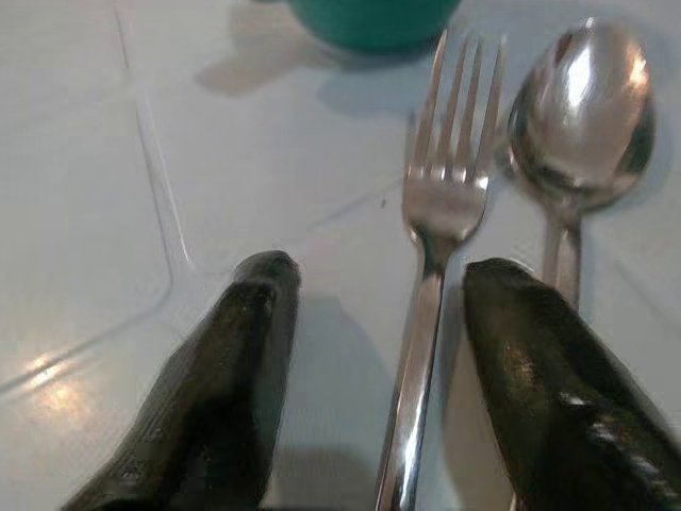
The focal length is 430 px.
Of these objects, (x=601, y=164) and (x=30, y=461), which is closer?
(x=30, y=461)

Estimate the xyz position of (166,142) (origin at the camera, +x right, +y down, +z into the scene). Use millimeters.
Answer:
(-60, -37, 149)

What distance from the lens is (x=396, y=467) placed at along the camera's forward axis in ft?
0.277

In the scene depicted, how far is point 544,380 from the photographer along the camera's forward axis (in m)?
0.065

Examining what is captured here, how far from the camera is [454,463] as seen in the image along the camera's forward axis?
0.279ft

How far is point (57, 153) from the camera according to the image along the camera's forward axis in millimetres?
148

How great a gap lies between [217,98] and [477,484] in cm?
14.8

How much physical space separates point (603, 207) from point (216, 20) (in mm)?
179

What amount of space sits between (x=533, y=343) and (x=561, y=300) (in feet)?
0.038

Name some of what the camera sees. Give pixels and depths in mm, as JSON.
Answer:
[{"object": "fork", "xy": [426, 299], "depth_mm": 105}, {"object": "spoon", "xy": [575, 139], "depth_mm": 120}]

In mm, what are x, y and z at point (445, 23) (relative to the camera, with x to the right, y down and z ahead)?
(39, -84, 161)

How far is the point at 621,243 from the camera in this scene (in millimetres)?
113

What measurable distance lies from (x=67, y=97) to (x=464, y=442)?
0.184 meters

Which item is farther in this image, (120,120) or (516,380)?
(120,120)

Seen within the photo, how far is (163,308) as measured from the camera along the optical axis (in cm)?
11.0

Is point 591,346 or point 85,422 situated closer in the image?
point 591,346

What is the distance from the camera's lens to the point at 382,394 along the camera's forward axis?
9.3cm

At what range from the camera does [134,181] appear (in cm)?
13.8
